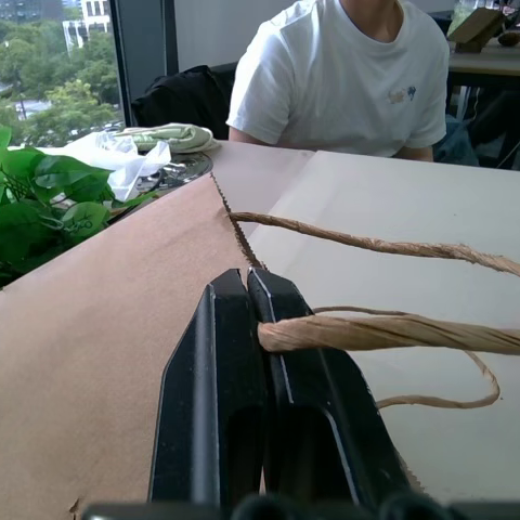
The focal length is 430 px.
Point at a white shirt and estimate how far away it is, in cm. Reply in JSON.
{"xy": [341, 76], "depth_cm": 83.5}
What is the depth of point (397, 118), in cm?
88.9
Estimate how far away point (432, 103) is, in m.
0.91
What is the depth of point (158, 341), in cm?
12.1
